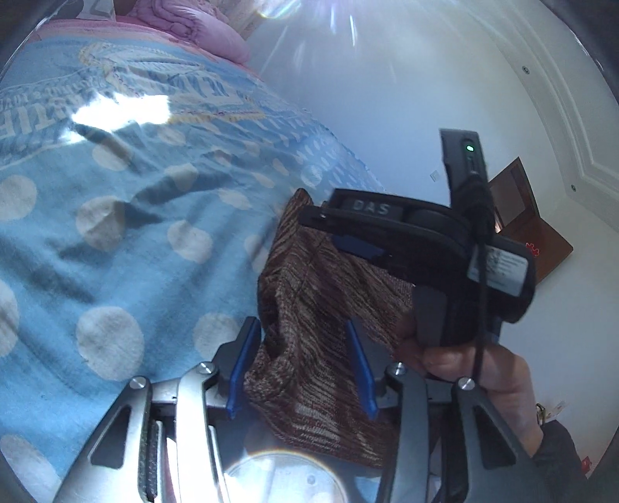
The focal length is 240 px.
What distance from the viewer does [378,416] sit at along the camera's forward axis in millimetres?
65

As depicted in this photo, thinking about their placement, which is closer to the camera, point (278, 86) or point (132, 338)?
point (132, 338)

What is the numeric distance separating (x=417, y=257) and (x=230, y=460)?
119 mm

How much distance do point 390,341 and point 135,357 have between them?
0.195 m

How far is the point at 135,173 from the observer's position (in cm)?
10.9

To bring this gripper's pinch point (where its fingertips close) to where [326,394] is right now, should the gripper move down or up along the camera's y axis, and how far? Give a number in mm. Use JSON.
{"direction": "down", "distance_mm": 39}

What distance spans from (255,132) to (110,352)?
0.324m

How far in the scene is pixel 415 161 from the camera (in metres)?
1.841

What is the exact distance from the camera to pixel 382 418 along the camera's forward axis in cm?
6.5

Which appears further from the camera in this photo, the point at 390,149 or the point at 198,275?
the point at 390,149

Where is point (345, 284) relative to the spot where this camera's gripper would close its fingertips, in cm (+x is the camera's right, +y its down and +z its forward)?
(3.7, -1.7, 6.7)

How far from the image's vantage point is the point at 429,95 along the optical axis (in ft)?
4.825

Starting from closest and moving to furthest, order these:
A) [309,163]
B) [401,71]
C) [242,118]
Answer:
1. [242,118]
2. [309,163]
3. [401,71]

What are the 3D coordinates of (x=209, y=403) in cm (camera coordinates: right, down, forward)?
(-3.0, 4.5, 6.2)

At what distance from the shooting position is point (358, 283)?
21.5cm

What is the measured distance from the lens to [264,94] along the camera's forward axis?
0.532 m

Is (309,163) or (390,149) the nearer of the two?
(309,163)

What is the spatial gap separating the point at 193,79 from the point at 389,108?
6.474ft

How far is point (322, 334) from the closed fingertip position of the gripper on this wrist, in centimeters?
2.0

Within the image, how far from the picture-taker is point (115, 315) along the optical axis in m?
0.069

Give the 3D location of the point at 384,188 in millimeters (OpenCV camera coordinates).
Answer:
(765, -700, 2039)

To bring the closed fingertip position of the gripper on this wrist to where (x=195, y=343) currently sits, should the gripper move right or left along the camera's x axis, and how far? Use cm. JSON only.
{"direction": "left", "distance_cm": 4.6}

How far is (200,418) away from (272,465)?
50mm

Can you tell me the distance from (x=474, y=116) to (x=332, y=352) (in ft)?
8.209

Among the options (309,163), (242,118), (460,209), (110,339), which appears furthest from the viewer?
(309,163)

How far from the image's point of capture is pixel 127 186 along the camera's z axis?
100 millimetres

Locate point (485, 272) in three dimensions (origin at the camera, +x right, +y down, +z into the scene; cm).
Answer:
(7.7, 0.4, 7.8)
